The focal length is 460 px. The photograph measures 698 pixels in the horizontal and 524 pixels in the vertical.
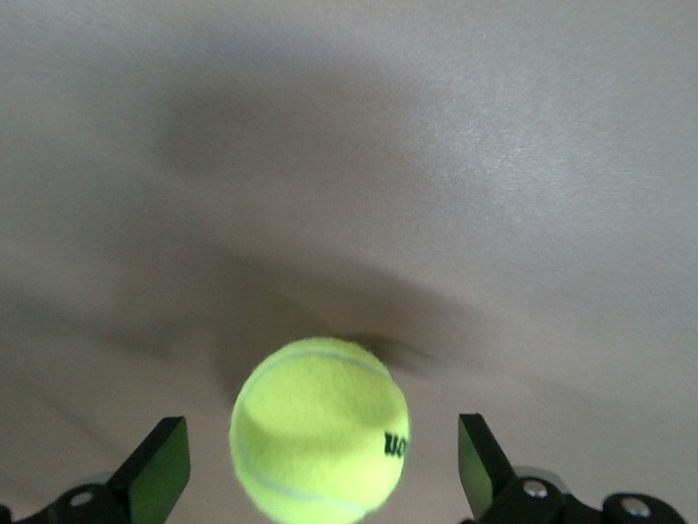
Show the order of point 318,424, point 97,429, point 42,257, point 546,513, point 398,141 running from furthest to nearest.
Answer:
point 97,429 > point 42,257 > point 398,141 > point 318,424 > point 546,513

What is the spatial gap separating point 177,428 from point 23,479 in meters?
0.15

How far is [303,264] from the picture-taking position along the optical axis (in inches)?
7.47

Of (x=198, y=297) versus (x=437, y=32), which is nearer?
(x=437, y=32)

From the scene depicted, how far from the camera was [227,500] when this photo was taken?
0.23 meters

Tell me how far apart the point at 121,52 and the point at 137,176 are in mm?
46

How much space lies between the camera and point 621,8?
0.508 feet

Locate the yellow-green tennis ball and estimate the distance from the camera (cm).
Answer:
(319, 435), 14.8 cm

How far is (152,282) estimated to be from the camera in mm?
196

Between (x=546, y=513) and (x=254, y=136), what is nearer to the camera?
(x=546, y=513)

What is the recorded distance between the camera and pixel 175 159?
0.18 m

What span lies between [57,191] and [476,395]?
19.7 cm

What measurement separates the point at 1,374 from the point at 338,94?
0.658 ft

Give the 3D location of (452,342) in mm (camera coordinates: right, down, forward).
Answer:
(44, 34, 195)

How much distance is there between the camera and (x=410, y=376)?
0.661ft

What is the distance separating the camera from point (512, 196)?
6.93 inches

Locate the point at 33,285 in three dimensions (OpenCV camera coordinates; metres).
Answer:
(-0.137, 0.010, 0.200)

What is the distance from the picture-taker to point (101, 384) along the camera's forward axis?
0.698ft
